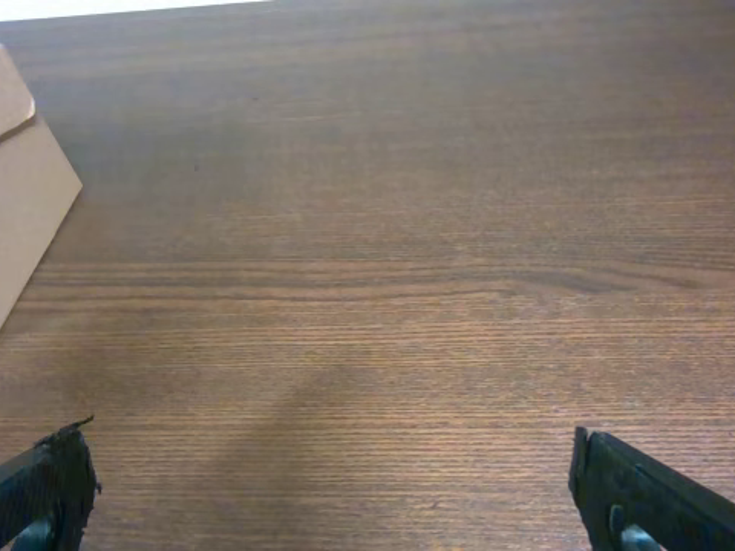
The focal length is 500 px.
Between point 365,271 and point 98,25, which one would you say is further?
point 98,25

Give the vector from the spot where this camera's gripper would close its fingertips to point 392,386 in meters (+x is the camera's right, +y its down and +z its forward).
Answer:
(0.018, 0.018, 0.141)

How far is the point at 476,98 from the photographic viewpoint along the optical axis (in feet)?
1.297

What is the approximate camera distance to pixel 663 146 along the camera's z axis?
35.0cm

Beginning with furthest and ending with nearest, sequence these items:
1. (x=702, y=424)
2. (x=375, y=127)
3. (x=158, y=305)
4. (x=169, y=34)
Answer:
(x=169, y=34), (x=375, y=127), (x=158, y=305), (x=702, y=424)

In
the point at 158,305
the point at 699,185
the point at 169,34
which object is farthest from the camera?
the point at 169,34

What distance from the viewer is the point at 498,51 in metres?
0.445

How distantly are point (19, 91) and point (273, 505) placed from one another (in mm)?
261

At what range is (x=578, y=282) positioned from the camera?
10.82 inches

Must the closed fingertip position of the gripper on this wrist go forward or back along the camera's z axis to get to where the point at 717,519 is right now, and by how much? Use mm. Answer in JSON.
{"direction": "back", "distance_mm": 30}

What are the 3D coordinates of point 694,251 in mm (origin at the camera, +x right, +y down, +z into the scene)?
(182, -13, 287)

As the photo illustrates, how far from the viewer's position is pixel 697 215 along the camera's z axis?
0.306m

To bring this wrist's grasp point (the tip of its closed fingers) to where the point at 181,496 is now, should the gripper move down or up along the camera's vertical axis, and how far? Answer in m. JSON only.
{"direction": "down", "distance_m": 0.059}

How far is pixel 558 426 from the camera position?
8.75 inches

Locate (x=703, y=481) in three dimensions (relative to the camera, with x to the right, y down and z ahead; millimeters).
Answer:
(135, 83, 207)

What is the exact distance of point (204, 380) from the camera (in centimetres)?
23.9

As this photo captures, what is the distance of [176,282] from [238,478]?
0.400 ft

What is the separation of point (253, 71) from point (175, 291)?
0.252m

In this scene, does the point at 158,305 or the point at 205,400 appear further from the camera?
the point at 158,305

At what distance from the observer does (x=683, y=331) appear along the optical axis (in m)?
0.253

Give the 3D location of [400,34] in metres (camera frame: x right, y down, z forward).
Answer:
(0.031, -0.230, 0.474)

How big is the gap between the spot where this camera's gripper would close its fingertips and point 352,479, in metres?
0.124

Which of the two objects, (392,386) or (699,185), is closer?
(392,386)

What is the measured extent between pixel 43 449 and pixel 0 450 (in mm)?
188

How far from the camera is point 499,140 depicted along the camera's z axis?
360 mm

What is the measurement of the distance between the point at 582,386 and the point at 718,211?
16.0 cm

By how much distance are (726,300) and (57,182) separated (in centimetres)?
39.3
